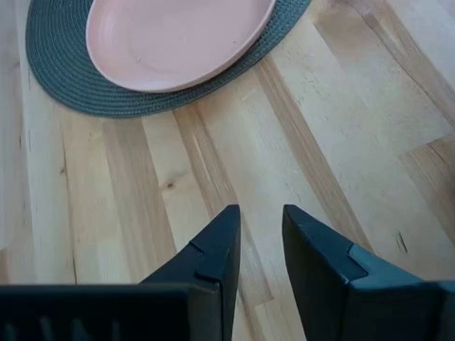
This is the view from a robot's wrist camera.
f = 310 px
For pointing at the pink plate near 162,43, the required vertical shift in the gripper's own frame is up.
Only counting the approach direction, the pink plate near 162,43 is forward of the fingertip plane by 21.8 centimeters.
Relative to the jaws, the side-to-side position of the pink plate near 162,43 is 8.4 centimeters left.
